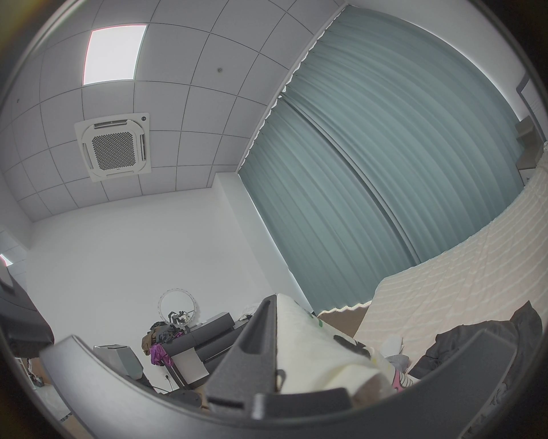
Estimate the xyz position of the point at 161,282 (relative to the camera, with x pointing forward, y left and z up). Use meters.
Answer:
(1.554, 1.484, -0.832)

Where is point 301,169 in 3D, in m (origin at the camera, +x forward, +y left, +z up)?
(1.781, -0.341, 0.627)

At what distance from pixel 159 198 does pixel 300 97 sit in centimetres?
264.7

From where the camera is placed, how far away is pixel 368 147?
1.157 metres

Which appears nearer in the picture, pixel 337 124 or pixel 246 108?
pixel 337 124

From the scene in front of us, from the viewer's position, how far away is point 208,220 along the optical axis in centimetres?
239.5

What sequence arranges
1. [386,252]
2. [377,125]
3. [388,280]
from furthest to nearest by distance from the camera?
[386,252] > [377,125] > [388,280]

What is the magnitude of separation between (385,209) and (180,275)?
2.524 meters

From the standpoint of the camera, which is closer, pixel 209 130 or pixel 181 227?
pixel 209 130

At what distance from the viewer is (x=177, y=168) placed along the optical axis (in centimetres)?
200.2

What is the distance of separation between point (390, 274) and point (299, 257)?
1.190 m

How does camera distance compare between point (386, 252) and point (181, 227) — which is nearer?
point (386, 252)

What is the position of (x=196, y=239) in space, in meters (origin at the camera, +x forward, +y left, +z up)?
(2.123, 1.203, -0.311)

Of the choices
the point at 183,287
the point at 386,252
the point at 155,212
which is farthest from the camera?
the point at 155,212

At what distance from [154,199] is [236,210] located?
4.790 ft

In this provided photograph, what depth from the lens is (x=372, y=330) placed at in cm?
57.4

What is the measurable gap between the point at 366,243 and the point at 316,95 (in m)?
1.747

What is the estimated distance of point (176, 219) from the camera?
82.97 inches

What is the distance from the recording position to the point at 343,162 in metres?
1.371

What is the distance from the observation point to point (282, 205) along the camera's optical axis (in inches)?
83.81

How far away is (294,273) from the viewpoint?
2.194 meters

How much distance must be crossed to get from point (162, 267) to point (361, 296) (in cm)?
258.0

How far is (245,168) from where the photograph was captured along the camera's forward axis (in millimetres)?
2635
